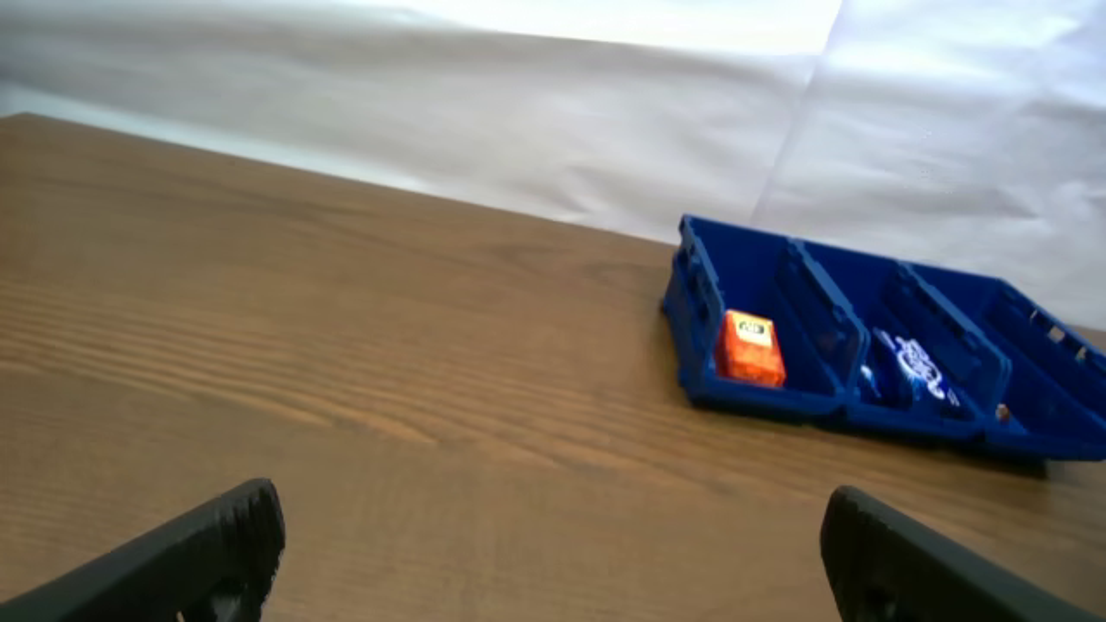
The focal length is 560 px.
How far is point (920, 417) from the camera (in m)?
0.371
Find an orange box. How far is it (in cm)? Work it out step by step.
Location: (747, 353)
Edge pixels: (719, 342), (780, 354)
Apparent span = √((780 - 719)² + (354 - 342)²) = 62 px
Real span ≈ 4.2 cm
Distance = focal length · real span / apparent span = 560 · 4.2 / 62 = 37.9 cm
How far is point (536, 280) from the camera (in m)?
0.500
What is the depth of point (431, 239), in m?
0.531
